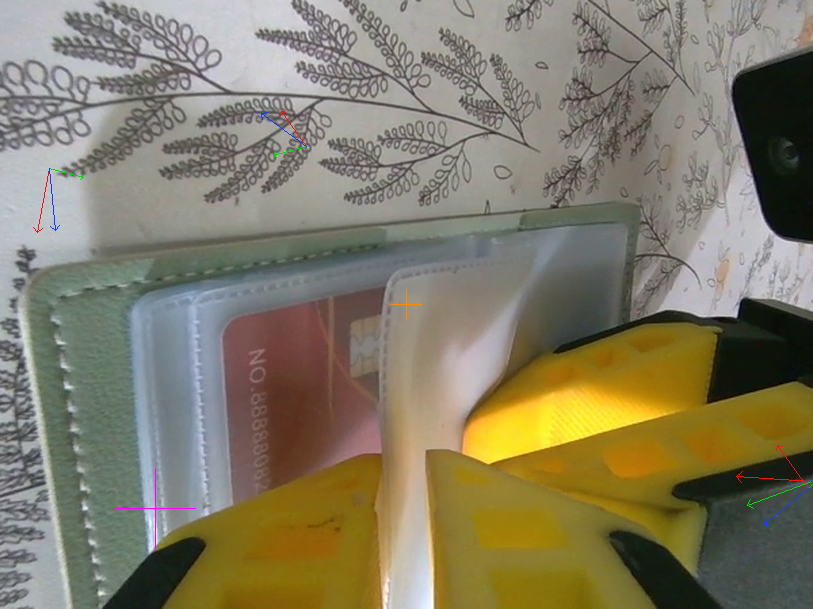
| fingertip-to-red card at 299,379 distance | 0.026 m |
